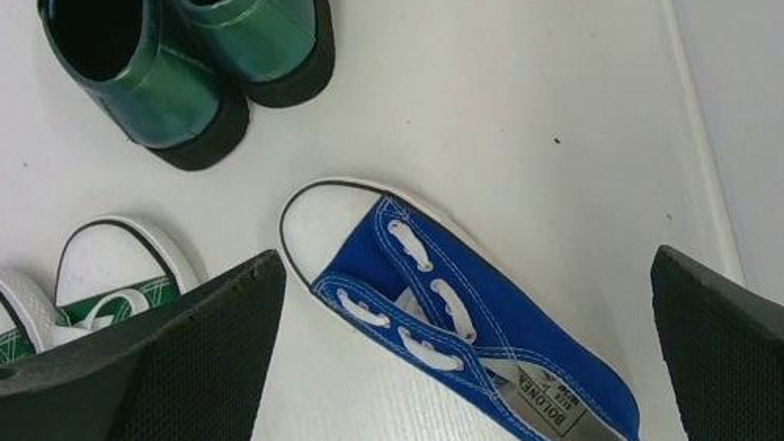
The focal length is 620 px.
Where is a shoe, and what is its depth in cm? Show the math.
Position in the image: (386, 261)
Opposite edges: (293, 196), (637, 439)
Span in pixels = √((637 − 293)² + (439 − 196)²) = 421 px
Real span ≈ 23.9 cm
Depth = focal length × real span ÷ span in pixels = 620 × 23.9 ÷ 421 = 35.2 cm
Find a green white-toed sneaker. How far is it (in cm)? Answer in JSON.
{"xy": [121, 269], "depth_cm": 38.0}
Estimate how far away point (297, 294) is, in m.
0.41
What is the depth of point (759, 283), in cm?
35.5
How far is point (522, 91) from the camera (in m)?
0.43
